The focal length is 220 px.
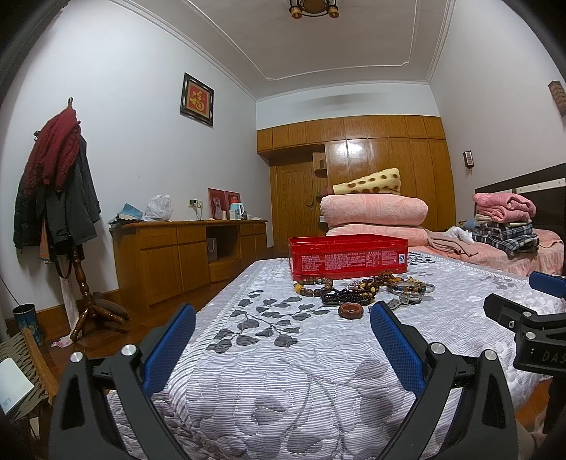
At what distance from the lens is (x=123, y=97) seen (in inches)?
50.81

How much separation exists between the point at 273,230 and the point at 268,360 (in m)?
4.347

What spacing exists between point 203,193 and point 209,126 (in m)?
0.988

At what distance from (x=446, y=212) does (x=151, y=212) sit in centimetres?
408.5

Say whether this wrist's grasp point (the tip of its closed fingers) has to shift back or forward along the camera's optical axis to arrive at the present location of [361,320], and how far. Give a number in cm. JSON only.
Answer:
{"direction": "forward", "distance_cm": 8.5}

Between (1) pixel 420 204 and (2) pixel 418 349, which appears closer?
(2) pixel 418 349

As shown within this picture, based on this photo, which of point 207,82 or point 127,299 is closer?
point 127,299

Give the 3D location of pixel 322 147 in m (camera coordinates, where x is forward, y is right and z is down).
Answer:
(3.703, 0.725, -1.718)

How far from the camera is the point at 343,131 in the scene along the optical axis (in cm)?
337.2

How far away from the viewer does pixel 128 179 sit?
5.090 feet

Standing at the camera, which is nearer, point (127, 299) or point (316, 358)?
point (316, 358)

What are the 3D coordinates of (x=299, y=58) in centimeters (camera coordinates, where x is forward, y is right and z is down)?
(261.2, 26.2, -296.7)

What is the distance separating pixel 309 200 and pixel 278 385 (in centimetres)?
413.9

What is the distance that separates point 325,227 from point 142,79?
146.79 inches

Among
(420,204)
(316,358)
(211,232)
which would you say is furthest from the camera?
(211,232)

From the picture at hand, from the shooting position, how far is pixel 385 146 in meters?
3.159

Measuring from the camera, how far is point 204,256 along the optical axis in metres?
1.955

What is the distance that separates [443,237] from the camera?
1049 millimetres

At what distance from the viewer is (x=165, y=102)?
181.1 cm

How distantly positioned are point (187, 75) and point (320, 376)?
10.608ft

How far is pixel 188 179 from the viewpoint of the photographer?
2.323m

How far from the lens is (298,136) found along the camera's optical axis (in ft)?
11.987

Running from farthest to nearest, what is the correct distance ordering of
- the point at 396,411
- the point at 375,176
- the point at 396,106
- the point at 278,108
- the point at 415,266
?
the point at 278,108, the point at 396,106, the point at 375,176, the point at 415,266, the point at 396,411

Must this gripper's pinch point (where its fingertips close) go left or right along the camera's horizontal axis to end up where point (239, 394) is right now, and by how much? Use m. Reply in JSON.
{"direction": "left", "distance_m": 0.028}

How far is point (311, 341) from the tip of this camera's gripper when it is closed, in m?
0.078

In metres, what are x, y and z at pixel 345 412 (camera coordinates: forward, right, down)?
(0.099, 0.038, 0.105)

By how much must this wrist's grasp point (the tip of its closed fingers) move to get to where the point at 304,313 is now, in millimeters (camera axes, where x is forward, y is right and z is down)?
(115, 25, 51)
